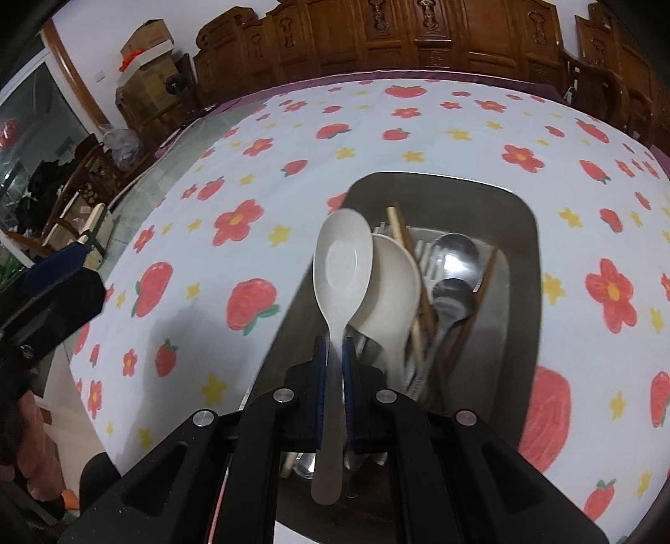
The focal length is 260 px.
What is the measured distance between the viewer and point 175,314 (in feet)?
0.741

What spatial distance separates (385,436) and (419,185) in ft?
0.502

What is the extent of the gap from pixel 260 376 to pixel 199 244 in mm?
221

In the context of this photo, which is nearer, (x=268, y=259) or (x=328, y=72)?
(x=268, y=259)

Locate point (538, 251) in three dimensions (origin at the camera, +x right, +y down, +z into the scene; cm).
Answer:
(10.8, -1.6, 10.4)

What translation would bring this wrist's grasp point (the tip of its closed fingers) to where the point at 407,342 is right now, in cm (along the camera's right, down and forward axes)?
(4.0, -0.3, 0.8)

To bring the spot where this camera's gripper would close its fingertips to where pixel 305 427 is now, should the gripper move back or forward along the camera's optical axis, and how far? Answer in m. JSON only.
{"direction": "back", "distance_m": 0.062}

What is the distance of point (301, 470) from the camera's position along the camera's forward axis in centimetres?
12.6

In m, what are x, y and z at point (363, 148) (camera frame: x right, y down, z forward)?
(0.037, -0.164, 0.283)

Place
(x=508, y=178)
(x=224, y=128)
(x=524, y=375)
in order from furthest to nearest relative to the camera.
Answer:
(x=224, y=128) > (x=508, y=178) > (x=524, y=375)

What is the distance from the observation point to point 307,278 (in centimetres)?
13.8

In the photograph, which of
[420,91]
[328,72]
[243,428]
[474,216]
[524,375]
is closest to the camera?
[243,428]

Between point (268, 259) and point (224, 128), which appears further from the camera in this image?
point (224, 128)

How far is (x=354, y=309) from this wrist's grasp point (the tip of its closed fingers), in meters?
0.025

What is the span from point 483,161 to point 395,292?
206 mm

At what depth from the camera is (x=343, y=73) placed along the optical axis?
0.912 m

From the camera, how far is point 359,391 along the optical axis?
8.4 centimetres

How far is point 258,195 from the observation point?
0.288 metres

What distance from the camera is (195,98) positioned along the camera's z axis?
1.295 meters

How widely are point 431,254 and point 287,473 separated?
6.49 inches

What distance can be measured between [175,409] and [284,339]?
14.3 cm

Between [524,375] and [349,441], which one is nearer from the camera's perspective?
[349,441]

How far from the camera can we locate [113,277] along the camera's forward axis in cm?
31.9

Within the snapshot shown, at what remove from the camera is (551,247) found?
155 millimetres

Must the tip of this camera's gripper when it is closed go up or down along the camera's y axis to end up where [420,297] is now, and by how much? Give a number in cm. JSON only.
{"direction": "up", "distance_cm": 2.8}

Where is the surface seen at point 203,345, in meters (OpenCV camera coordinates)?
(-0.112, 0.054, 0.197)

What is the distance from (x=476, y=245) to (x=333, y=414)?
0.502 ft
